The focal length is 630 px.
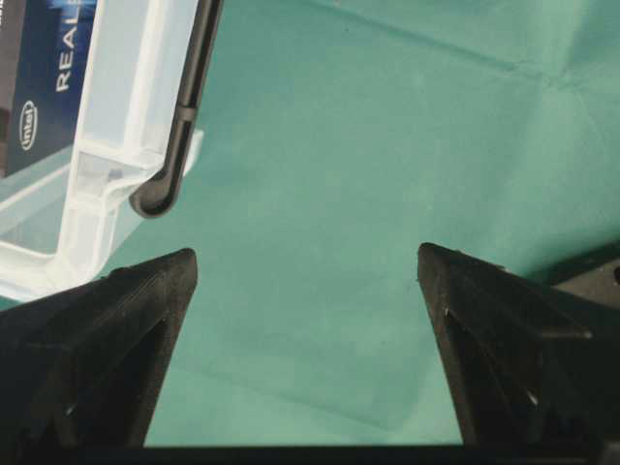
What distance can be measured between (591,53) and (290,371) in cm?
25.3

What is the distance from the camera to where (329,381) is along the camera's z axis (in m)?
0.405

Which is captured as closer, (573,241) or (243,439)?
(573,241)

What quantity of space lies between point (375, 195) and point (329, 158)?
3.4 cm

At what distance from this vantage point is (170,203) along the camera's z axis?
270 mm

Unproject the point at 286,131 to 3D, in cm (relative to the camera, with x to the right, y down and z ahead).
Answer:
(-1.2, -6.1, 34.9)

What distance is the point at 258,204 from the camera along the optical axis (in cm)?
36.6

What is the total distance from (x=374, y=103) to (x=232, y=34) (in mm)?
84

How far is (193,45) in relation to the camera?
0.786 feet

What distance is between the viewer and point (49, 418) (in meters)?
0.084

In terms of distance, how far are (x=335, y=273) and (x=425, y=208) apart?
6.6 cm

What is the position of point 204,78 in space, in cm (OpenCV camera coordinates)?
(-4.1, -6.5, 25.1)

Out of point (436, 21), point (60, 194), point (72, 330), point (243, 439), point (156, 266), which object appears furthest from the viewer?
point (243, 439)

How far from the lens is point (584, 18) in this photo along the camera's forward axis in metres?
0.316

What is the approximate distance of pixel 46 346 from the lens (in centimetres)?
9.1

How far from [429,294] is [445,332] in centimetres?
1.5

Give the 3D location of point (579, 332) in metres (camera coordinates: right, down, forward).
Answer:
(0.040, 0.013, 0.092)

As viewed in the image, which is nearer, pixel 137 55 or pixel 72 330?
pixel 72 330

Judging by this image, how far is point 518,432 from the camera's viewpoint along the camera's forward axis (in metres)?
0.113

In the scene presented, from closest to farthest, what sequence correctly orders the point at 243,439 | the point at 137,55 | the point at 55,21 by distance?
the point at 137,55
the point at 55,21
the point at 243,439

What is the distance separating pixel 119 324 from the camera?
0.113 metres

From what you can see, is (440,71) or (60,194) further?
(440,71)

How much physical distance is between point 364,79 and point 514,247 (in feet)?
0.423
